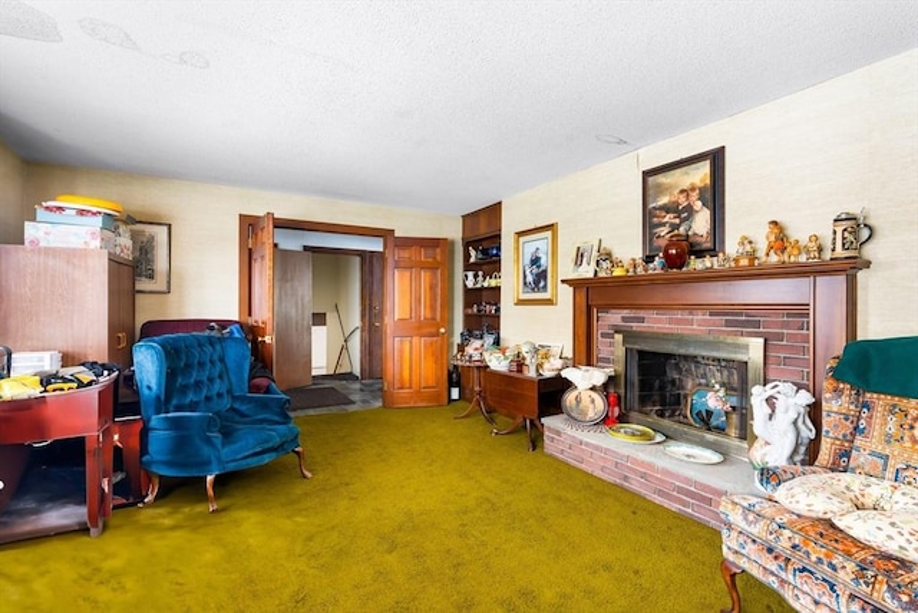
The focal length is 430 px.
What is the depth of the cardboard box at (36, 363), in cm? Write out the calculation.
Opposite edges: (10, 364), (61, 362)
Real size: about 30.2 cm
Apparent size = sqrt((61 - 10)^2 + (364 - 362)^2) = 51 px
Depth = focal length * real size / apparent size = 430 * 30.2 / 51 = 254.6 cm
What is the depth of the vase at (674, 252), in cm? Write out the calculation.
Opposite edges: (675, 234), (675, 270)
Real size: about 24.0 cm
Apparent size = 270 - 234 = 36 px
Depth = focal length * real size / apparent size = 430 * 24.0 / 36 = 286.7 cm
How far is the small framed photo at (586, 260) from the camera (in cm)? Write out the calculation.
Opposite edges: (588, 242), (583, 277)
Real size: about 30.3 cm
Apparent size = sqrt((588 - 583)^2 + (277 - 242)^2) = 35 px
Depth = focal length * real size / apparent size = 430 * 30.3 / 35 = 372.3 cm
